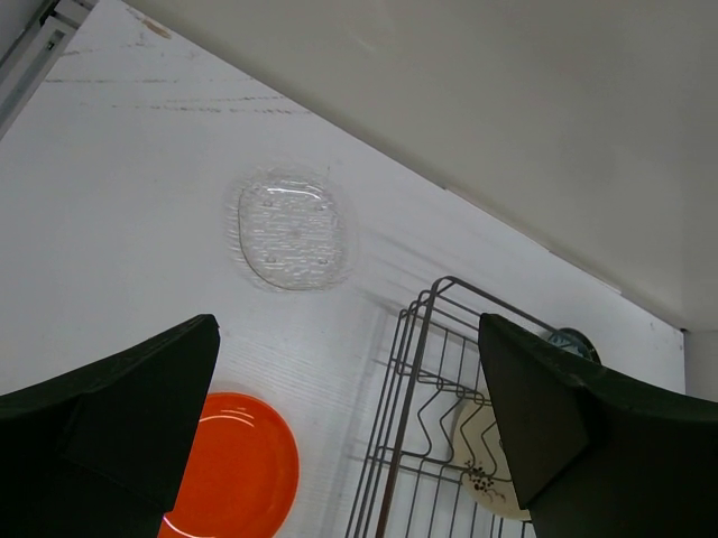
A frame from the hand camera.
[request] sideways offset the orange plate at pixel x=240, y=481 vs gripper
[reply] Looks like 110 mm left.
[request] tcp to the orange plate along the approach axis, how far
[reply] Approximately 28 mm.
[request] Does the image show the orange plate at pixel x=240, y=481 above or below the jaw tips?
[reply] In the image, the orange plate at pixel x=240, y=481 is below the jaw tips.
